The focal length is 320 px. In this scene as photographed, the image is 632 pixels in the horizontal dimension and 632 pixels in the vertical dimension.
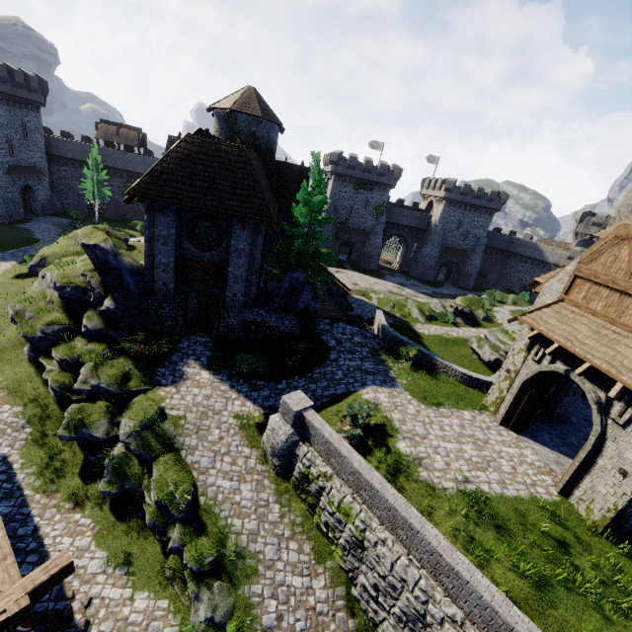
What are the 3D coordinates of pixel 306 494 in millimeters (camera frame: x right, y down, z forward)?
(-358, 6795, 12047)

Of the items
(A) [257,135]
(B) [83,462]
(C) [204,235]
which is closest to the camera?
(B) [83,462]

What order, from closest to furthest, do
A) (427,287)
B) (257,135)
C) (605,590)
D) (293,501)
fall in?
(605,590) < (293,501) < (257,135) < (427,287)

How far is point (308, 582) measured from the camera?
10523mm

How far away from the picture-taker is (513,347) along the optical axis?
14398 millimetres

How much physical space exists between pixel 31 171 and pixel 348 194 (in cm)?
4442

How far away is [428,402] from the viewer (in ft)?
48.9

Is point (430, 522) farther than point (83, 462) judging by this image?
No

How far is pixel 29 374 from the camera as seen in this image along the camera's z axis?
16484 millimetres

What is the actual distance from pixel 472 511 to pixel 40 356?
1983 cm

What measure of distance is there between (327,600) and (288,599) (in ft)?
4.28

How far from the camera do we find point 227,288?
17.9 m

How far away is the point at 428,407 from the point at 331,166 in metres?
45.4

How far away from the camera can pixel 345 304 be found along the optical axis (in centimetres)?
2603

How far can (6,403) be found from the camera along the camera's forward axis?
582 inches

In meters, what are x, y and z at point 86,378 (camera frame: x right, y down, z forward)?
(-10.22, 2.79, 14.07)

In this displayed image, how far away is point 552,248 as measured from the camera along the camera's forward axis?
54188mm

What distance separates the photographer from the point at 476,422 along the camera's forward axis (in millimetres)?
14219

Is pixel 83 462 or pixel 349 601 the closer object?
pixel 349 601

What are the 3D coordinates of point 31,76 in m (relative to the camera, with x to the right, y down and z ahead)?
(-35.22, -29.60, 39.06)

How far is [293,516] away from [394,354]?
10.3m

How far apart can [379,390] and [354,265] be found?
43835mm

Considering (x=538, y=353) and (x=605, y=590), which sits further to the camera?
(x=538, y=353)
